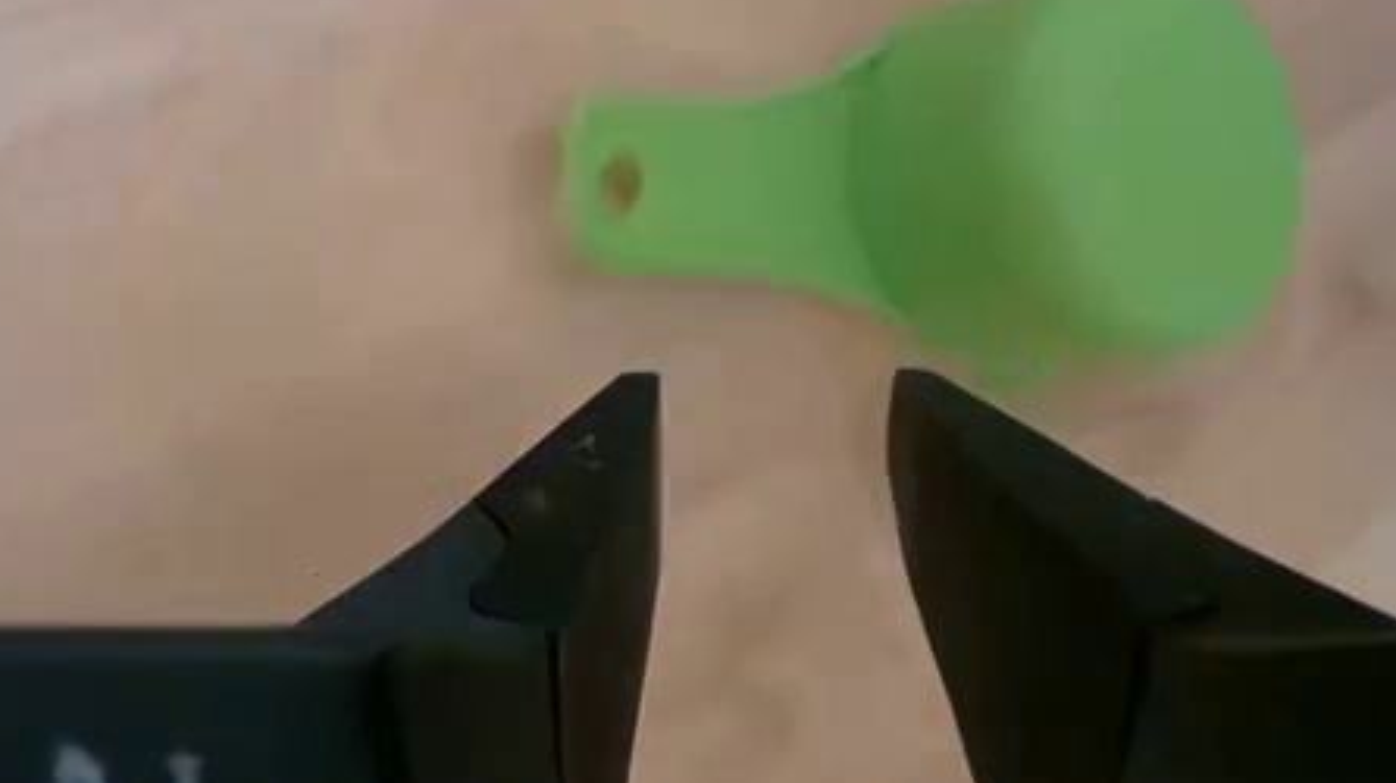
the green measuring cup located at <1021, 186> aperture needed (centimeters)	6.9
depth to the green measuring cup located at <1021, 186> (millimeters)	168
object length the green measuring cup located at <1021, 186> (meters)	0.114
